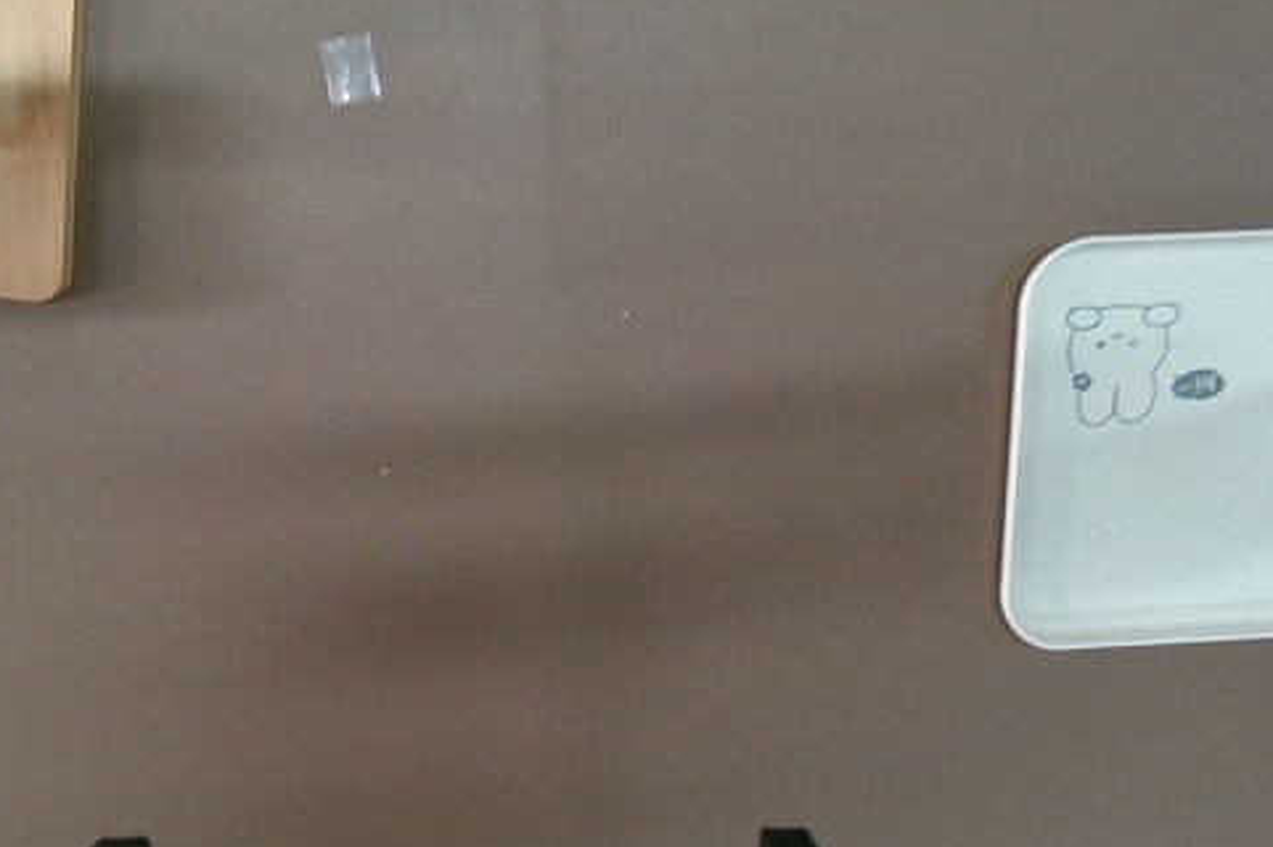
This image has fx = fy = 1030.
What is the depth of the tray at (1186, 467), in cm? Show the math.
Real size: about 21.9 cm
Edge pixels: (1183, 236), (1183, 641)
Size in the image = 641 - 236 = 405 px
Depth = focal length * real size / size in the image = 1030 * 21.9 / 405 = 55.7 cm
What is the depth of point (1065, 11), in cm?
48.9
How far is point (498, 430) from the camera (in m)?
0.523
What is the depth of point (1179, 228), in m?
0.514
